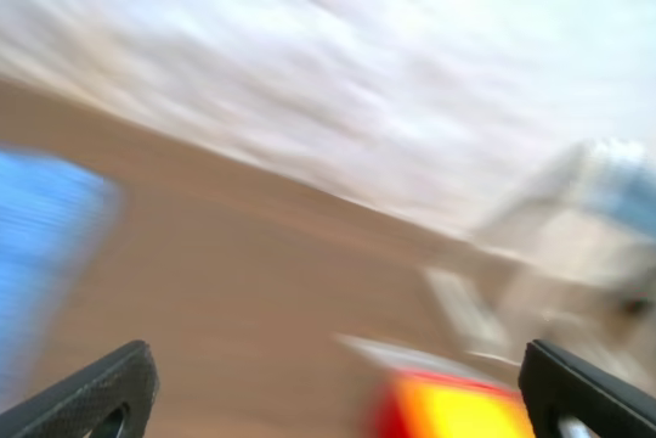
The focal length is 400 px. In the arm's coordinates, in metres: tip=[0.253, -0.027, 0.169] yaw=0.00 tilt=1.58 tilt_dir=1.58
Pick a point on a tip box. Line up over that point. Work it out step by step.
Tip box: pixel (458, 408)
Spot straight below the gripper: below the picture
Offset right in the picture ≈ 0.149 m
Offset up in the picture ≈ 0.133 m
Picture right, in the arm's axes = (cos(yaw), sin(yaw)) = (cos(0.00), sin(0.00)) = (1.000, 0.000)
Picture up, in the arm's axes = (-sin(yaw), cos(yaw)) = (0.000, 1.000)
Move = offset right × picture right + offset up × picture up = 0.149 × (1.000, 0.000) + 0.133 × (0.000, 1.000) = (0.149, 0.133) m
Target = tip + move = (0.253, -0.027) + (0.149, 0.133) = (0.402, 0.106) m
Distance to move = √(0.149² + 0.133²) = 0.200 m
Lined up before moving (within 0.02 m)? 0.200 ≥ 0.02, so no
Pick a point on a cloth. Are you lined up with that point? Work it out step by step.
Cloth: pixel (9, 268)
Spot straight below the gripper: below the picture
Offset right in the picture ≈ -0.187 m
Offset up in the picture ≈ 0.149 m
Picture right, in the arm's axes = (cos(yaw), sin(yaw)) = (cos(0.00), sin(0.00)) = (1.000, 0.000)
Picture up, in the arm's axes = (-sin(yaw), cos(yaw)) = (0.000, 1.000)
Move = offset right × picture right + offset up × picture up = -0.187 × (1.000, 0.000) + 0.149 × (0.000, 1.000) = (-0.187, 0.149) m
Target = tip + move = (0.253, -0.027) + (-0.187, 0.149) = (0.066, 0.122) m
Distance to move = √((-0.187)² + 0.149²) = 0.239 m
Lined up (within 0.02 m)? 0.239 ≥ 0.02, so no
